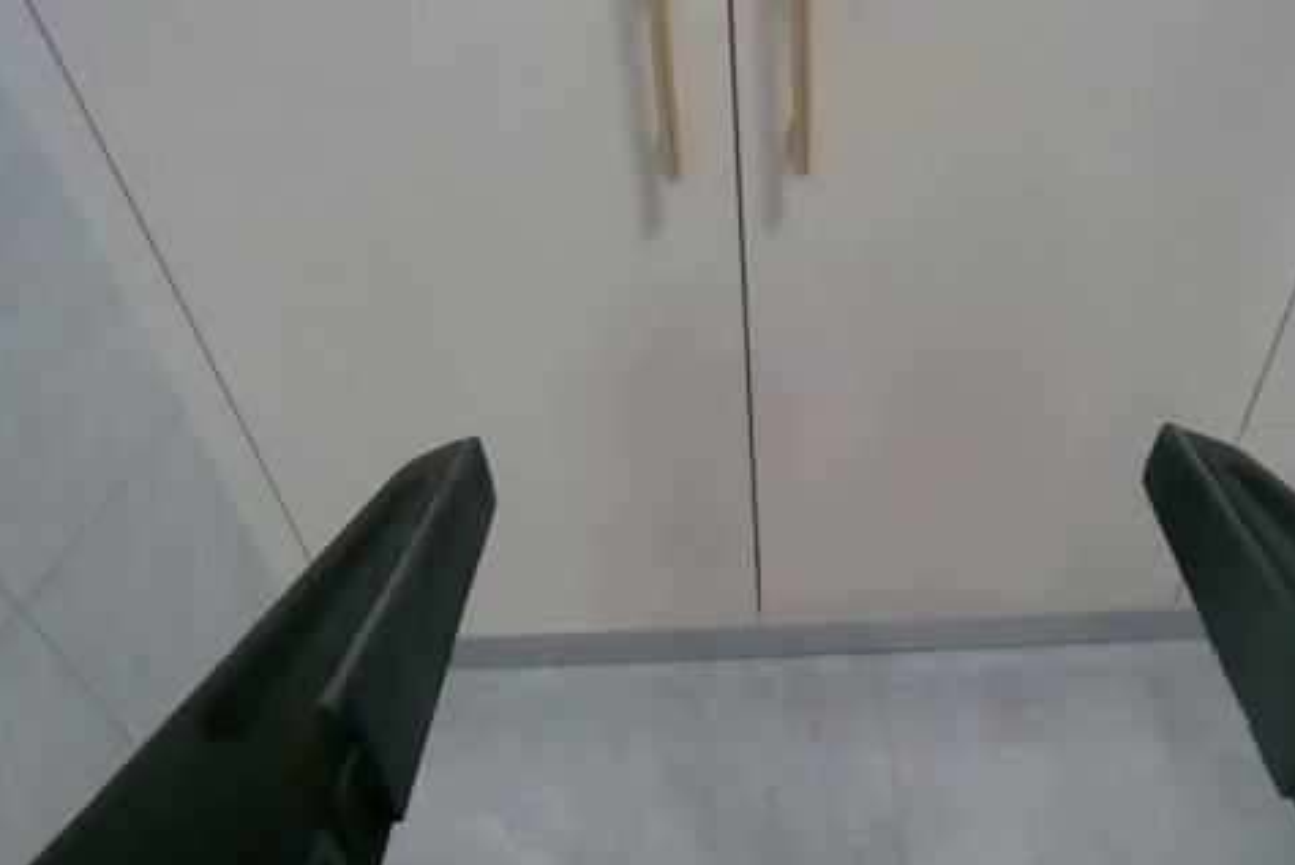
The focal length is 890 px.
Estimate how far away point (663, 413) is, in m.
0.72
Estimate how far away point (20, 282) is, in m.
0.54
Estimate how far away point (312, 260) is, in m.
0.62
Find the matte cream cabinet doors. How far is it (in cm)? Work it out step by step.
Pixel: (1037, 298)
Opposite edges: (753, 309), (1282, 309)
Span in the image = 1282 − 753 = 529 px
Physical span ≈ 40.7 cm
Distance = focal length × physical span / span in the image = 890 × 40.7 / 529 = 68.5 cm
